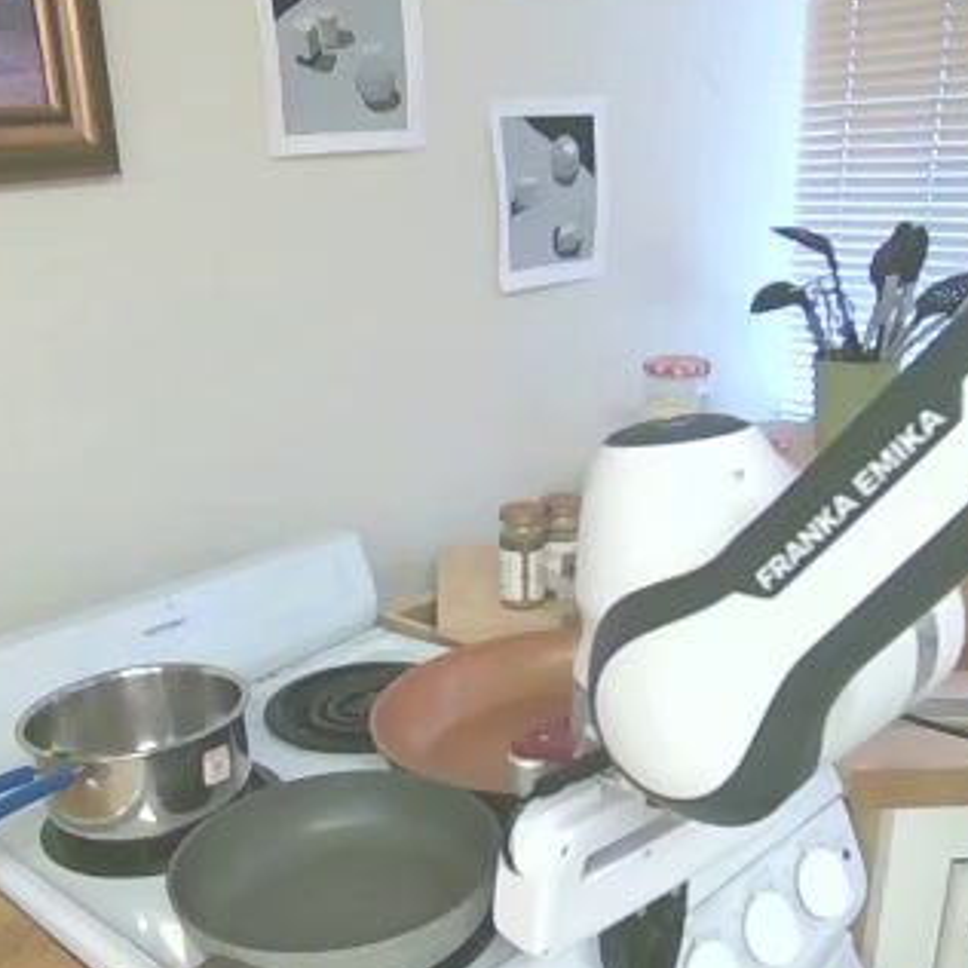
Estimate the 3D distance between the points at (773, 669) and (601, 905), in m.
0.227
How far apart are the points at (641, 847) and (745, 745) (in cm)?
19.5
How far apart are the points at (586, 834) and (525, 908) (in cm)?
4.7
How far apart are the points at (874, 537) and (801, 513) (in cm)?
2.6
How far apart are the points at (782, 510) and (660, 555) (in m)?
0.132
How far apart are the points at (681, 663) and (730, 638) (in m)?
0.021
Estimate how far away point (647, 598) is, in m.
0.457
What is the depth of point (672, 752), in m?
0.449
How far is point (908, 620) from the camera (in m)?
0.397
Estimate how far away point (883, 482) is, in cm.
38.3
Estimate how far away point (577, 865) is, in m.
0.587
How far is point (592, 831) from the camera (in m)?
0.585
